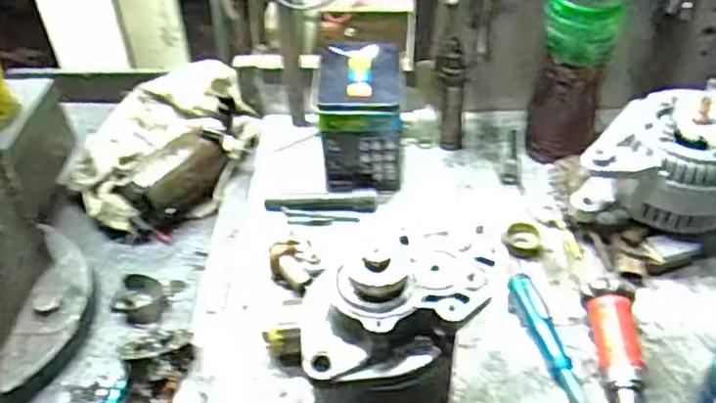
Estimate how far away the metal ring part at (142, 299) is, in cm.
70.2
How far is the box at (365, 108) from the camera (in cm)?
77.1
